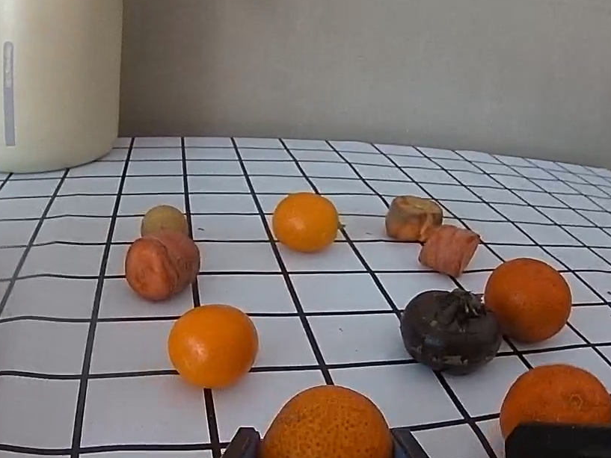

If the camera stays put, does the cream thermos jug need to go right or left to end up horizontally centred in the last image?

right

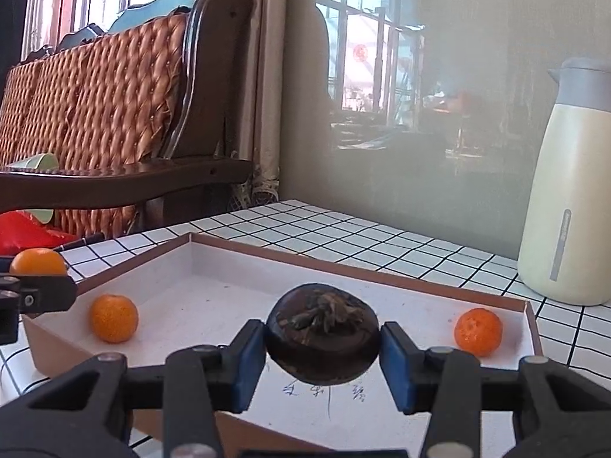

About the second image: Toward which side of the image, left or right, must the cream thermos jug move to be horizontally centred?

left

